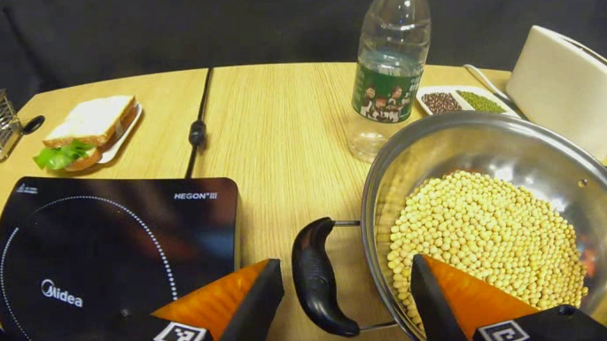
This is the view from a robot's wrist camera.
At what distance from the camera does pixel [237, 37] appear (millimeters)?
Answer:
430 mm
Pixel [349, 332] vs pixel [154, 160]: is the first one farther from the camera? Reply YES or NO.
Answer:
NO
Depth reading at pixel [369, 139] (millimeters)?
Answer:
286 mm
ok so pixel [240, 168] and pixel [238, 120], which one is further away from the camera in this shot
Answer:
pixel [238, 120]
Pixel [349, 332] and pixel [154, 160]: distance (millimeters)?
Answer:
288 mm
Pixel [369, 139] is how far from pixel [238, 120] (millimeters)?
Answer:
175 mm
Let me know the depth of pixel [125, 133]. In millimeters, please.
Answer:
313 mm
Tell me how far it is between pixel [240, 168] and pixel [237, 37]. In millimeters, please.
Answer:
293 mm
